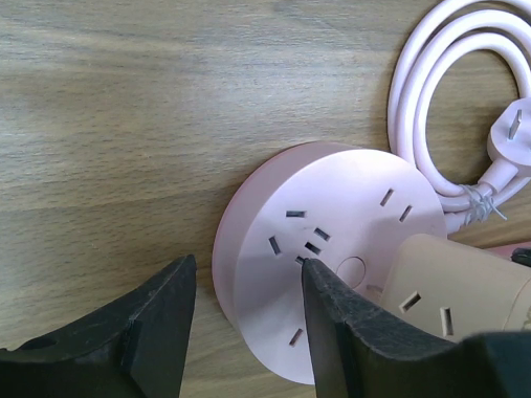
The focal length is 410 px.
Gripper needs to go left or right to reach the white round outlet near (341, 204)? right
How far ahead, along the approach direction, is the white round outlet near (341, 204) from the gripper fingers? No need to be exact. about 0.02 meters
